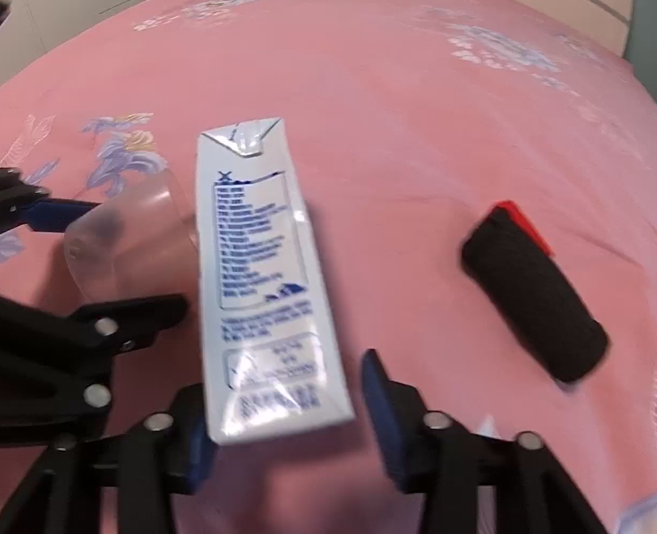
Query: Along the viewing direction, how far away is the surface at (x=341, y=144)? (Unit: inches) Roughly is fine.
Result: 8 inches.
Query: Estimate depth: the surface at (x=207, y=168). (Unit: inches) Roughly is fine.
Result: 4 inches.
Query: Give the 3D distance separating the surface at (x=388, y=326) and the surface at (x=543, y=256). (Unit: inches) Roughly is fine.
Result: 3 inches.
Query: how far away is the surface at (x=388, y=326) from the camera in this shot
(Unit: inches) Roughly is fine.
Result: 5 inches.
Query: How far away from the viewer does the surface at (x=261, y=413) sit? (Unit: inches) Roughly is fine.
Result: 3 inches.
Query: Tell me if the surface at (x=185, y=509) is nearer to the camera than 7 inches. Answer yes or no.
Result: Yes.
Query: Tell me if the surface at (x=543, y=256) is nearer to the camera than 3 inches. Answer yes or no.
Result: No.
